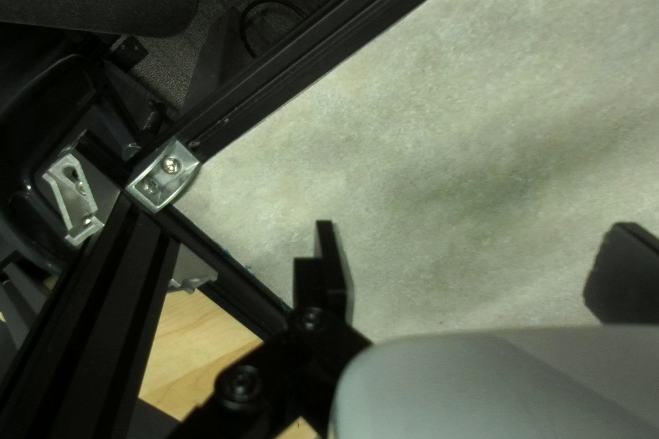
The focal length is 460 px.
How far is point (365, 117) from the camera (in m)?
0.217
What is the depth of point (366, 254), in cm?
27.0
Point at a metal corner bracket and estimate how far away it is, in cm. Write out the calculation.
Location: (164, 175)
Edges: (138, 200), (188, 150)
Apparent size = √((188 − 138)² + (200 − 150)²) = 71 px
Physical size ≈ 3.5 cm
Distance = focal length × physical size / apparent size = 460 × 3.5 / 71 = 22.7 cm
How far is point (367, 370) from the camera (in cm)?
7.6
